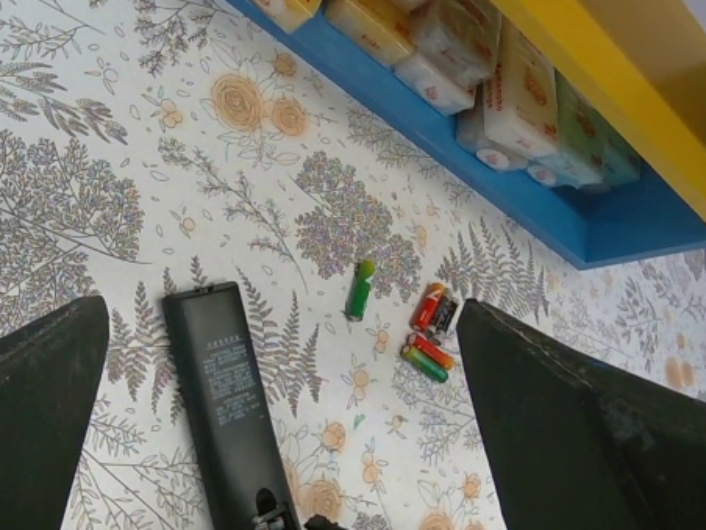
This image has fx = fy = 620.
How far ahead of your fingertips is the green battery located at (358, 297), counting only the way the gripper faces?
Options: 0.153 metres | 0.236 metres | 0.099 metres
0.153 metres
Could you work out how far sideways the hand needs to shift to line up with the green battery located at (358, 297)?
Options: right 0.047 metres | left 0.047 metres
right 0.047 metres
